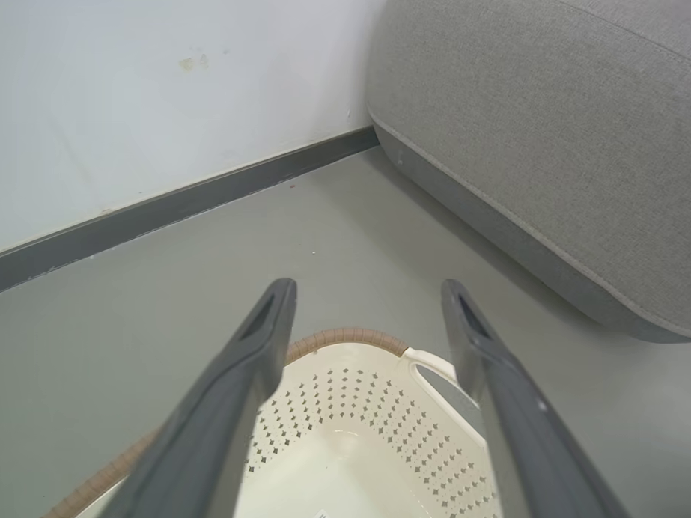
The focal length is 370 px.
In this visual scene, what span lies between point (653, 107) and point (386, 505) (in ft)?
1.451

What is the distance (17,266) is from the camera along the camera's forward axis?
1.493ft

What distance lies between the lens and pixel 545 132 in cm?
37.8

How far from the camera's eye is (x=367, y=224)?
0.594 metres

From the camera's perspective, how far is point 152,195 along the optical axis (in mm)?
518

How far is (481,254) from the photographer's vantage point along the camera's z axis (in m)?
0.566

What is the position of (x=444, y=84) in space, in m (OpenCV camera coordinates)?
(0.122, -0.215, 0.452)

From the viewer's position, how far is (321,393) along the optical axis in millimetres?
333

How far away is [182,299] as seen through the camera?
1.569 ft

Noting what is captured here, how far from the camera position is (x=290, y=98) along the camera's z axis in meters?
0.556

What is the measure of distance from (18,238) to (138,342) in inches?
7.57

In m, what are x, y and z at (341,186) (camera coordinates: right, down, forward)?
(-0.007, -0.126, 0.650)

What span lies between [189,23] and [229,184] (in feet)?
0.727

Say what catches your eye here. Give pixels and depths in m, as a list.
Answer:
- basket [364, 410]: 0.358 m

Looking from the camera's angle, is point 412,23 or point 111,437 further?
point 412,23

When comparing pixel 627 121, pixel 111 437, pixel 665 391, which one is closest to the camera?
pixel 627 121

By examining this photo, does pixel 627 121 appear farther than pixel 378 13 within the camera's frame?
No

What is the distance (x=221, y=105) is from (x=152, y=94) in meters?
0.087
